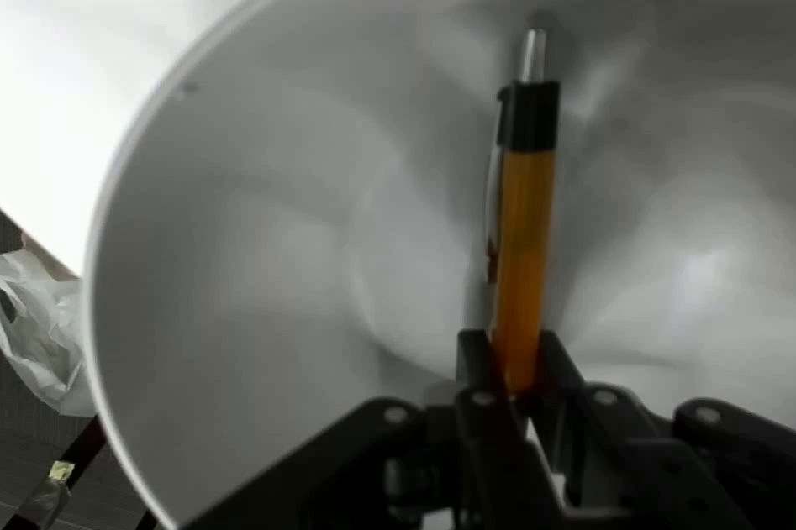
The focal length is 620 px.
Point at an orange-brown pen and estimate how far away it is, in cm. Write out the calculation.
Position in the image: (533, 95)
Endpoints: (500, 210), (550, 213)
Size in the image = √((550 − 500)² + (213 − 210)²) = 50 px
Actual size ≈ 1.1 cm
Distance = focal length × actual size ÷ size in the image = 620 × 1.1 ÷ 50 = 13.6 cm
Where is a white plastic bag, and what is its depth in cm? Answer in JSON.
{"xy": [39, 334], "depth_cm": 82.3}
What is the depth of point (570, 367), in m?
0.15
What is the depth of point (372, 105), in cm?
13.0
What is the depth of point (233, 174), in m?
0.12
